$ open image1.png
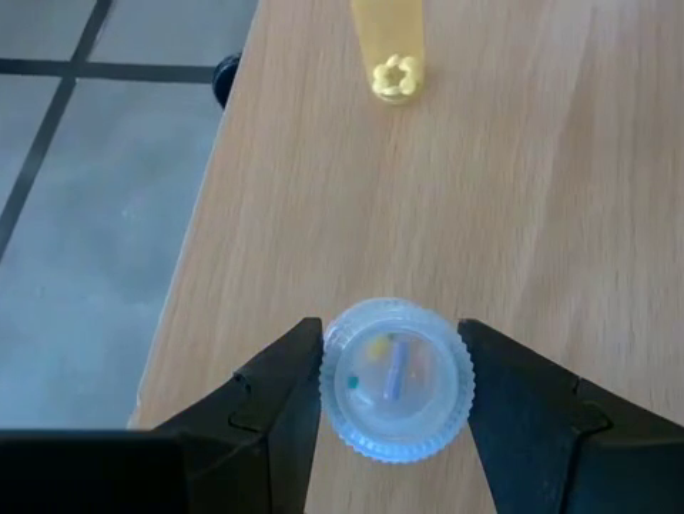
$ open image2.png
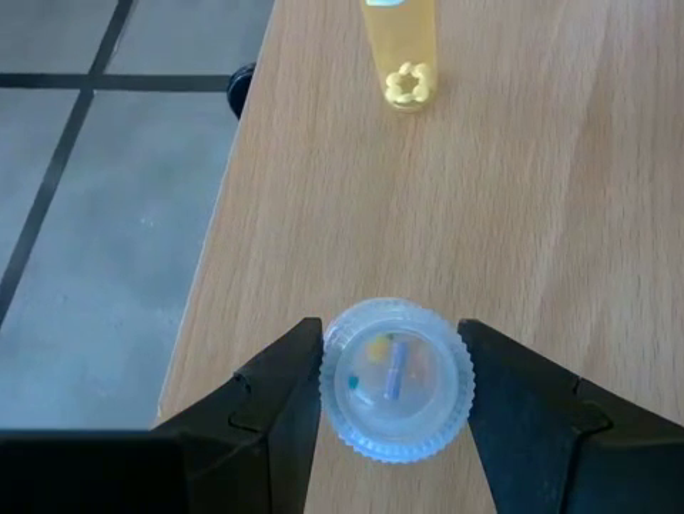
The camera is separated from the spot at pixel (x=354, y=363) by 3.7 inches.
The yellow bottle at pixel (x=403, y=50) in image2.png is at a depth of 6.1 inches.
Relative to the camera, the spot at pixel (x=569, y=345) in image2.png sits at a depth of 5.3 inches.
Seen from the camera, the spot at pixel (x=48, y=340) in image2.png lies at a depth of 55.3 inches.
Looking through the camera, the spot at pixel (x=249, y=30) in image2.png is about 62.5 inches away.
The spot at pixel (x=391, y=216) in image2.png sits 6.3 inches from the camera.
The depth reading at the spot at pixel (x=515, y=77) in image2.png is 6.7 inches.
